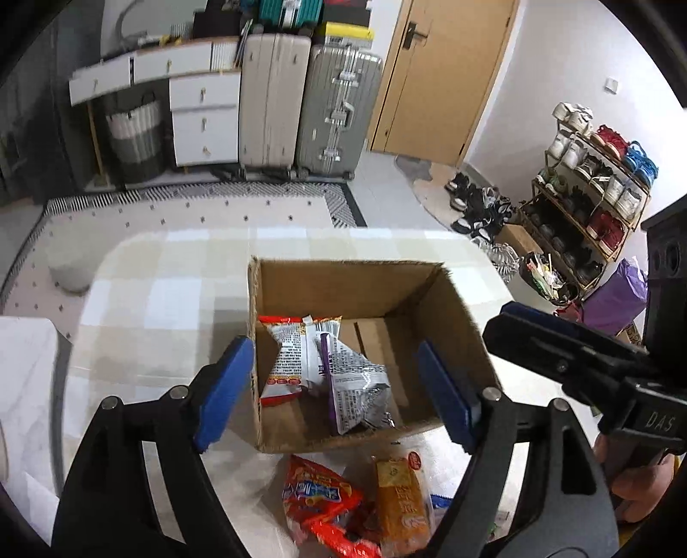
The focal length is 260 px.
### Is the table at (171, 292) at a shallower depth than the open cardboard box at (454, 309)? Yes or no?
No.

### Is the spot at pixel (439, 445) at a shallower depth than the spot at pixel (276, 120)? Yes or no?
Yes.

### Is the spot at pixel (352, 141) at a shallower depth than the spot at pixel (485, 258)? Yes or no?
No.

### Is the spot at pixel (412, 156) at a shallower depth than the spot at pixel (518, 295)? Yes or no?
No.

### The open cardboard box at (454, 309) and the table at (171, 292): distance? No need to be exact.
0.40m.

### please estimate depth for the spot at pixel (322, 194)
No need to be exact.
1.63m.

